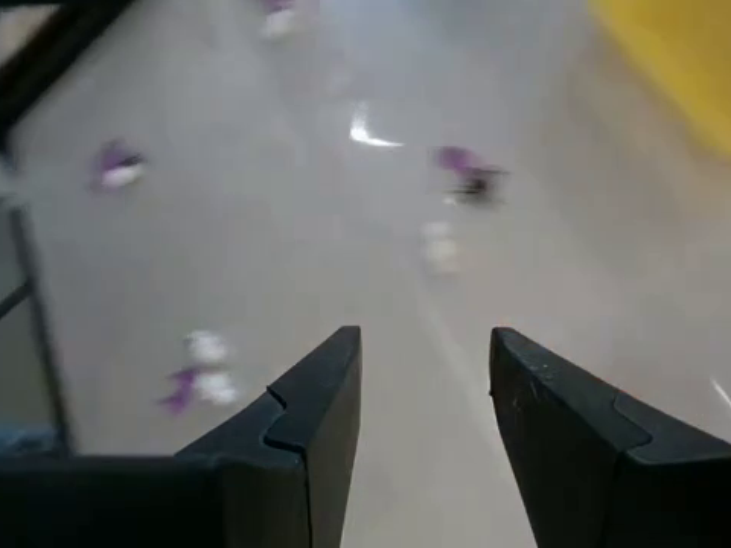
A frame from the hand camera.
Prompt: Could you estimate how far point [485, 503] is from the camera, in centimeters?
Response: Point [485, 503] sits about 29.2 cm away.

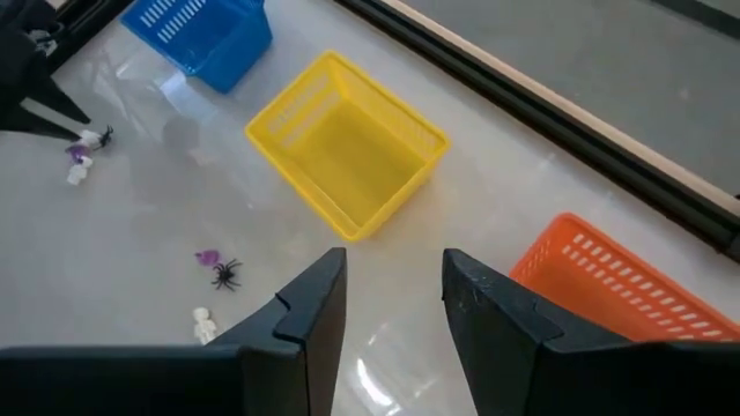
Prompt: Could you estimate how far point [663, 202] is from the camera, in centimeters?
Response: Point [663, 202] sits about 29.0 cm away.

